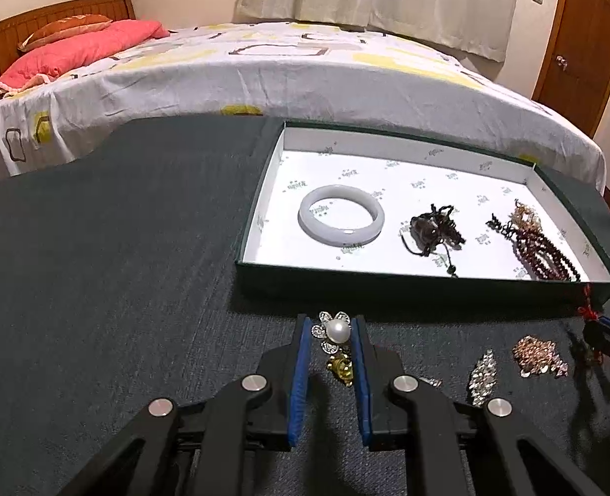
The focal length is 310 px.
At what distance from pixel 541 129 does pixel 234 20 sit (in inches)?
71.05

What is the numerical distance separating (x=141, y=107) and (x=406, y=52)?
2.555 ft

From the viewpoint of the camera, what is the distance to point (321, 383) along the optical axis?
15.2 centimetres

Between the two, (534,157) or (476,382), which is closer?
(476,382)

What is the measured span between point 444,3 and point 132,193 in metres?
1.906

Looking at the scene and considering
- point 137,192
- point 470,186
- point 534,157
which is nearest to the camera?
point 137,192

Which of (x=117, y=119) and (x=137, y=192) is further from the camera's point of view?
(x=117, y=119)

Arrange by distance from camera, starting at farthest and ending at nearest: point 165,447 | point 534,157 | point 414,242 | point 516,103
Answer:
point 534,157
point 516,103
point 414,242
point 165,447

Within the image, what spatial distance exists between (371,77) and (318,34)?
0.797m

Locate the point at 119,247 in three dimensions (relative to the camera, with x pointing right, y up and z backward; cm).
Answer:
(-15.0, 0.1, -21.4)

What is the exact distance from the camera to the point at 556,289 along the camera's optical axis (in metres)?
0.165

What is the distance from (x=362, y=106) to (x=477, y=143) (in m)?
0.226

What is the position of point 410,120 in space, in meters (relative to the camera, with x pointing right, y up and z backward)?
(0.180, 0.223, -0.476)

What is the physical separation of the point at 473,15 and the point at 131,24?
186.7 centimetres

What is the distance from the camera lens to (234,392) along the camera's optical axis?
0.225 feet

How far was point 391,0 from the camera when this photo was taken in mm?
1271

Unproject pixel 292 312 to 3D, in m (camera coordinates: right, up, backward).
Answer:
(-0.008, -0.039, -0.185)

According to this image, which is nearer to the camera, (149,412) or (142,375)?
(149,412)

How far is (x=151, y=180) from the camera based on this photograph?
0.283 metres

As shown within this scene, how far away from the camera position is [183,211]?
0.250 metres

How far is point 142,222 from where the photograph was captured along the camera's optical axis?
236 millimetres

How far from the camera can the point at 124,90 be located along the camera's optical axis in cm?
48.3

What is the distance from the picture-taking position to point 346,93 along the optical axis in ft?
1.539
